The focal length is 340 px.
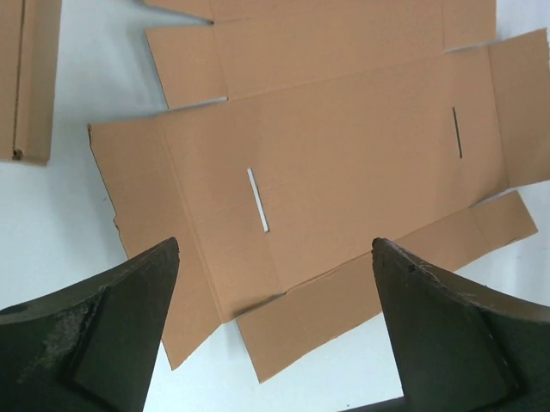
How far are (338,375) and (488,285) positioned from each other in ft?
0.799

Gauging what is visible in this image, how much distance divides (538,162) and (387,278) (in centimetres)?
41.1

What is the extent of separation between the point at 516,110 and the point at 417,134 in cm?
15.9

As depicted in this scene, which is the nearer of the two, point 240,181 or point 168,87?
point 168,87

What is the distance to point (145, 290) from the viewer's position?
11.3 centimetres

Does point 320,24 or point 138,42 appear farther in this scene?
point 320,24

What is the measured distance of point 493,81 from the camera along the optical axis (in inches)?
16.24

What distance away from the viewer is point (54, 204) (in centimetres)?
24.2

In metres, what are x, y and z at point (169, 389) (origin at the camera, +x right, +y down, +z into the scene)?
(-0.090, 0.157, 0.286)

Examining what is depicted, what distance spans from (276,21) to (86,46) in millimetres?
156

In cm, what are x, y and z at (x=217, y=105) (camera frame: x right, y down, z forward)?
(-4.8, -8.4, 28.2)

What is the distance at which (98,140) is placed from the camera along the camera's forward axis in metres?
0.247

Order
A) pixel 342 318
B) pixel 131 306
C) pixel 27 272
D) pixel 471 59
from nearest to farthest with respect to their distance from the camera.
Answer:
1. pixel 131 306
2. pixel 27 272
3. pixel 342 318
4. pixel 471 59

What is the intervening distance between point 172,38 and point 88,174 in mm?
123

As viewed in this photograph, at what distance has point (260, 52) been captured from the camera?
0.293m

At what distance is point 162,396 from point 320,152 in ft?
0.847

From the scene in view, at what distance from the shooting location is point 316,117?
1.047 ft

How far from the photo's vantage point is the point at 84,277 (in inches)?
9.98

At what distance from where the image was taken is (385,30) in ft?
1.124

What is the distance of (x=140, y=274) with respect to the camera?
110 mm

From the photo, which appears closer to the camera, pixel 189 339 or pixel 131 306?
pixel 131 306

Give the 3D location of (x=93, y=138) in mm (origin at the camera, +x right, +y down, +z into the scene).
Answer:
(-133, -50, 246)

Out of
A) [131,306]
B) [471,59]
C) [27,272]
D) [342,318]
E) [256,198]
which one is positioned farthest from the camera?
[471,59]
